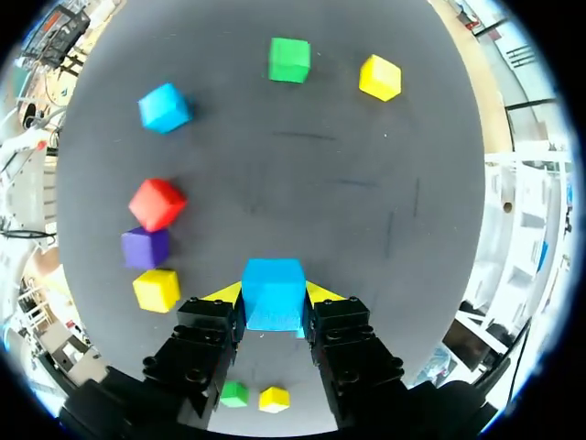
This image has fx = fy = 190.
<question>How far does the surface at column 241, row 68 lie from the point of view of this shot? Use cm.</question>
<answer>Roughly 14.0cm from the viewpoint.</answer>
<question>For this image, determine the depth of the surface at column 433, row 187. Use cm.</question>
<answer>Roughly 16.2cm.</answer>
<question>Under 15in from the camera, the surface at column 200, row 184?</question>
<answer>Yes</answer>
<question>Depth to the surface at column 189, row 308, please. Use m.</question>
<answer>That's 0.066m.</answer>
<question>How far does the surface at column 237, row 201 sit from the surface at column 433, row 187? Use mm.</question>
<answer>Around 204mm.</answer>
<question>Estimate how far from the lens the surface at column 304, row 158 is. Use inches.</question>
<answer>That's 6.0in.</answer>
